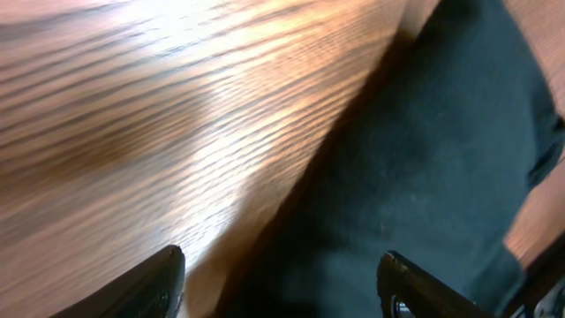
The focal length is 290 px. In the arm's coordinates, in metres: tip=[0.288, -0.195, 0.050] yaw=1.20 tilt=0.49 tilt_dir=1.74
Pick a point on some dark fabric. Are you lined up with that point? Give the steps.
Dark fabric: at (446, 150)
Spot straight below the gripper: (233, 201)
Offset right in the image: about 0.093 m
Offset up in the image: about 0.030 m
Image right, in the arm's axes = (cos(yaw), sin(yaw)) = (cos(1.20), sin(1.20)) = (0.362, 0.932)
Image up, in the arm's axes = (-sin(yaw), cos(yaw)) = (-0.932, 0.362)
Move = offset right * image right + offset up * image up = 0.093 * (0.362, 0.932) + 0.030 * (-0.932, 0.362) = (0.006, 0.098) m
Target = tip + move = (0.288, -0.195) + (0.006, 0.098) = (0.294, -0.097) m
Length of the move = sqrt(0.006^2 + 0.098^2) = 0.098 m
Lined up (within 0.02 m)? 0.098 >= 0.02, so no
